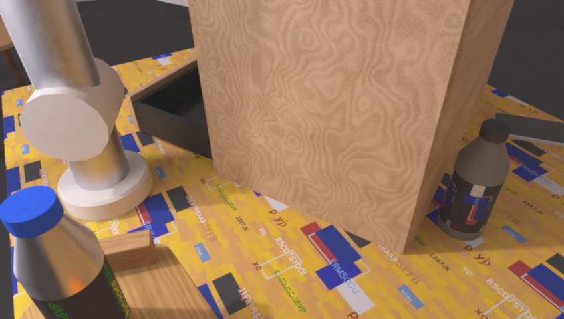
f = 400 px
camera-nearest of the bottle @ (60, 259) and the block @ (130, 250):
The bottle
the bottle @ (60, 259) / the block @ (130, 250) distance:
0.120 metres
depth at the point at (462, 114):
0.560 metres
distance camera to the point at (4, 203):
0.232 metres
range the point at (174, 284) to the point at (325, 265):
0.204 metres
